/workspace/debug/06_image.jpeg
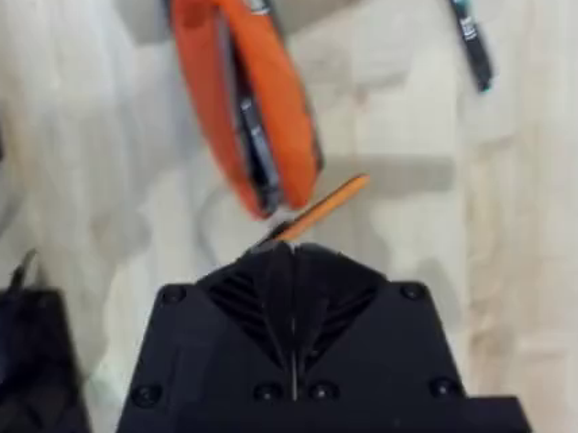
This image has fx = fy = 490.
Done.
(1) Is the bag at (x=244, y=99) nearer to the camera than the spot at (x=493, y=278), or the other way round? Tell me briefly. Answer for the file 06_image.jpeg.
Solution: The bag at (x=244, y=99) is nearer the lens.
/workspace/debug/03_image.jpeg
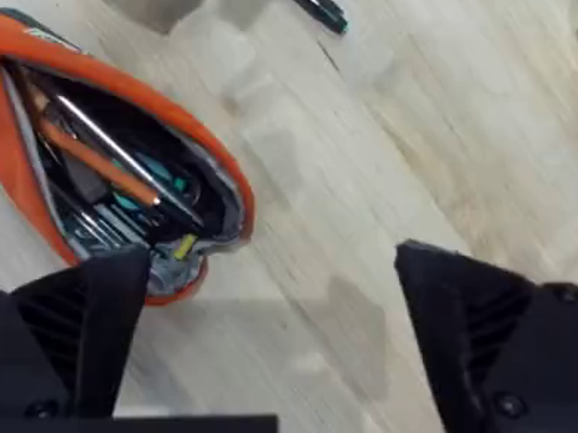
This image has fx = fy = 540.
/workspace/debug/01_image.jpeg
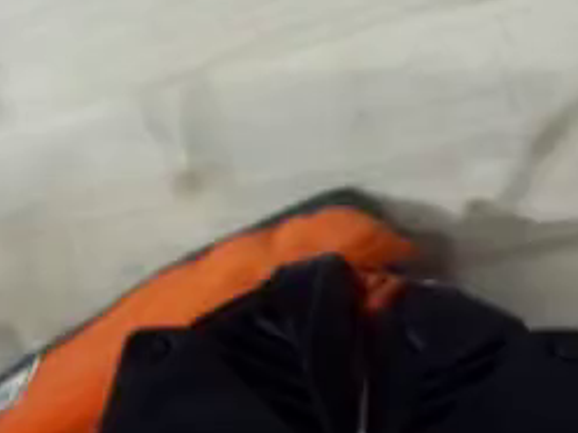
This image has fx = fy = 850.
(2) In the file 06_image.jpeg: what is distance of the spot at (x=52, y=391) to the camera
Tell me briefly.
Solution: 45.3 cm.
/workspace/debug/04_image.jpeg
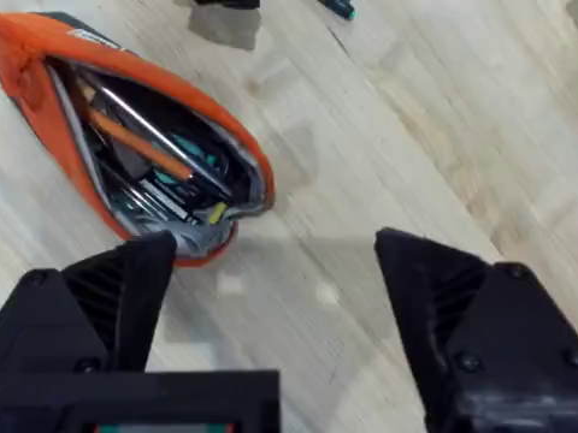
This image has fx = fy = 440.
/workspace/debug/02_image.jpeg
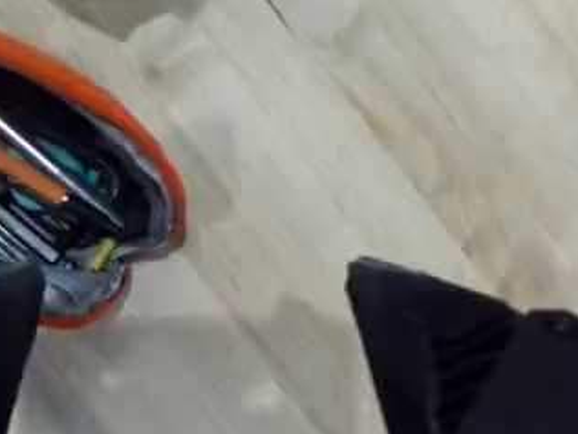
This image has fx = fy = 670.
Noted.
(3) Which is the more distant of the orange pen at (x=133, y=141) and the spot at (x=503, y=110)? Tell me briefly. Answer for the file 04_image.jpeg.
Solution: The spot at (x=503, y=110) is the farther one.
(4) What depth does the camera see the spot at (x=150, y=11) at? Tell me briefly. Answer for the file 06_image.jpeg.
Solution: Around 41.9 cm.
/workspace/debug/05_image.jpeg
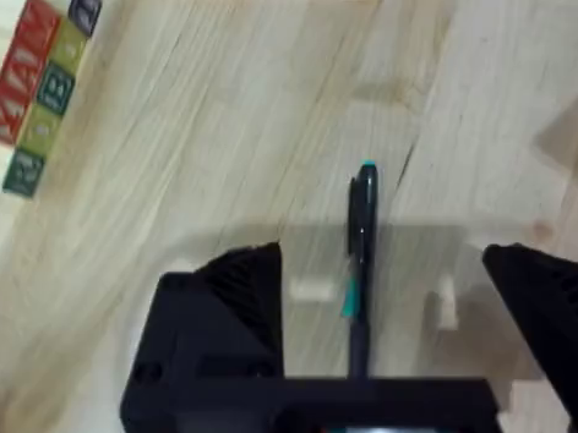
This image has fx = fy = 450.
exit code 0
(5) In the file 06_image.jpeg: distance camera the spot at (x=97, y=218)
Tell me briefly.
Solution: Looks like 45.5 cm.
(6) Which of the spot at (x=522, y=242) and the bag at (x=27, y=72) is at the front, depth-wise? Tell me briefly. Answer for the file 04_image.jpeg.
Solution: It looks like the bag at (x=27, y=72) is nearer.
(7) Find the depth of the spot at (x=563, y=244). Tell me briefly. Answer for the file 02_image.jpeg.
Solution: That's 44.4 cm.
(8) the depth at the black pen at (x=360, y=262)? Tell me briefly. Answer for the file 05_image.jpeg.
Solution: That's 25.8 cm.
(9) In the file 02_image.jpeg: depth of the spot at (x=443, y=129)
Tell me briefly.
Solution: I'd estimate 42.9 cm.
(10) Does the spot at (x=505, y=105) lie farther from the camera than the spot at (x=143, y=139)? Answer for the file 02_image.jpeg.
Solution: Yes.
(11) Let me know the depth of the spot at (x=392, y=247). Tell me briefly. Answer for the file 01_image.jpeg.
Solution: I'd say 28.2 cm.
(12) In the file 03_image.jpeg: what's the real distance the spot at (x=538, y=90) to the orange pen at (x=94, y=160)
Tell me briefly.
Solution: It's about 34.8 cm.
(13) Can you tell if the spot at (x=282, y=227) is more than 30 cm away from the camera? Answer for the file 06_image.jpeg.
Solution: Yes.
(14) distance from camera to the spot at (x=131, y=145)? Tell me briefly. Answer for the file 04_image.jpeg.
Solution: Somewhere near 31.4 cm.
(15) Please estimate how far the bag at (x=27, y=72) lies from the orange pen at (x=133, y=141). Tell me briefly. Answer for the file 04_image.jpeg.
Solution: That's roughly 7.7 cm.
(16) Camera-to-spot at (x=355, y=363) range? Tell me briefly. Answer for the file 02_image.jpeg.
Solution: Around 40.0 cm.
